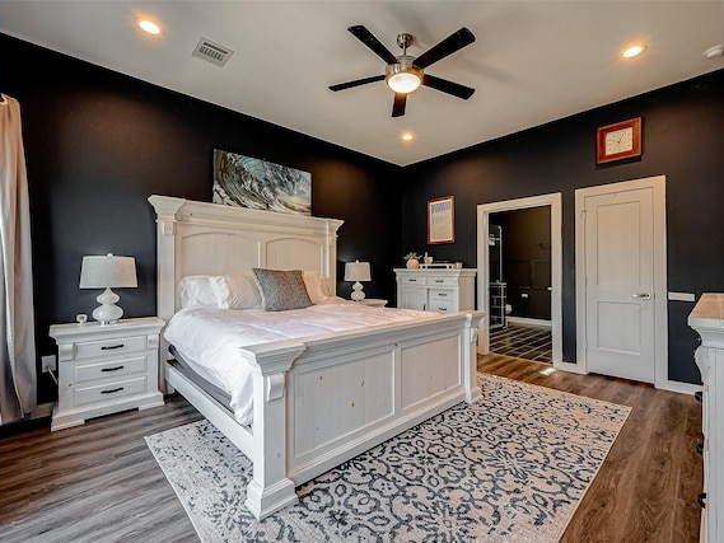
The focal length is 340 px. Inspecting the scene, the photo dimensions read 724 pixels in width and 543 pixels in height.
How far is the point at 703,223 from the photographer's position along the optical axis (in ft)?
9.74

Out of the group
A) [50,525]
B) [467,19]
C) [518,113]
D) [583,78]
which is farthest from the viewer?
[518,113]

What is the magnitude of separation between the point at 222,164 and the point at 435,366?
2.96 metres

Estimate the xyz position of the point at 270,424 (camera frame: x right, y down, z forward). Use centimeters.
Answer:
(-43, 72, 164)

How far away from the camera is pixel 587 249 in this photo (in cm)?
367

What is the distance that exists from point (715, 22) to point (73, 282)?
5163 millimetres

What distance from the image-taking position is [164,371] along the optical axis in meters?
3.12

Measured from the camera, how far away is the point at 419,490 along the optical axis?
5.78 ft

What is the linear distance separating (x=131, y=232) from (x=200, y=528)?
257 centimetres

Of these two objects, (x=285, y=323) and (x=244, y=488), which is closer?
(x=244, y=488)

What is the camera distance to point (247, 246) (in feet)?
12.3

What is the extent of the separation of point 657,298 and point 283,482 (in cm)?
366

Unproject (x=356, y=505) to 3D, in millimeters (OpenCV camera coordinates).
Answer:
(-22, 1136, 1662)

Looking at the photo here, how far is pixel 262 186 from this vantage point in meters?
3.94

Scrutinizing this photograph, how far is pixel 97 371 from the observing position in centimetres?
267

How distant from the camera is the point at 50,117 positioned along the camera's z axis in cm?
282

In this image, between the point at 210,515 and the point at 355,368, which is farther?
the point at 355,368

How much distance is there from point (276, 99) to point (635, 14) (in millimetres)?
2960

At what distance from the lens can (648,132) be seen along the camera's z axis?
3.26 metres

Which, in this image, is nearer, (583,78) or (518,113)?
(583,78)

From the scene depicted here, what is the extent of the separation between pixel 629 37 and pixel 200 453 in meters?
4.11

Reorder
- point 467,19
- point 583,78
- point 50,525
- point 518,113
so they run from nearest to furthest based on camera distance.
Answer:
point 50,525 → point 467,19 → point 583,78 → point 518,113

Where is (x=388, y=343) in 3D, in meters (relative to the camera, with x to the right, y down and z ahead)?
(0.18, 0.47, 2.23)
